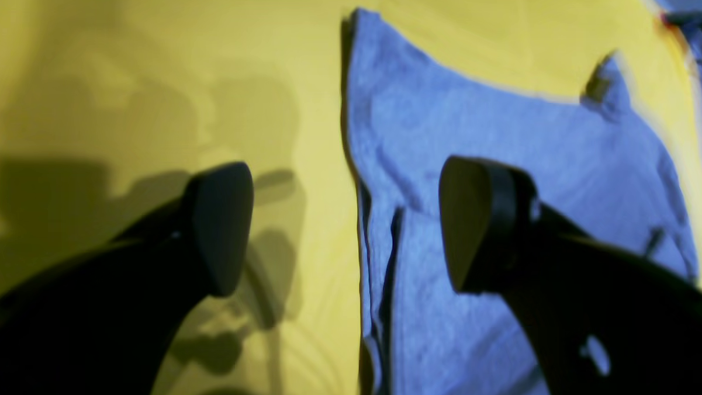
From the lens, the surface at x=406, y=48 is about 11 inches away.
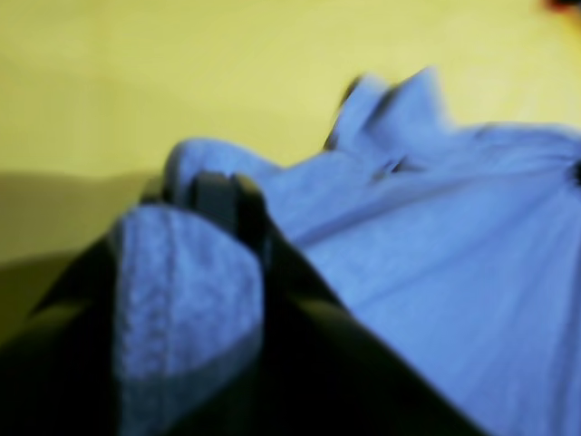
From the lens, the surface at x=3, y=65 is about 10 inches away.
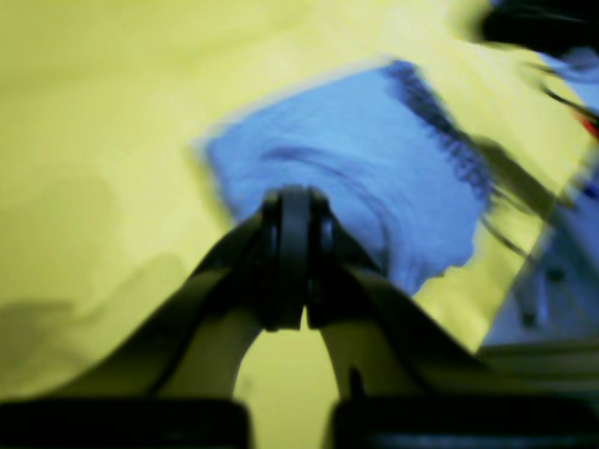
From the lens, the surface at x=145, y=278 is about 9 inches away.
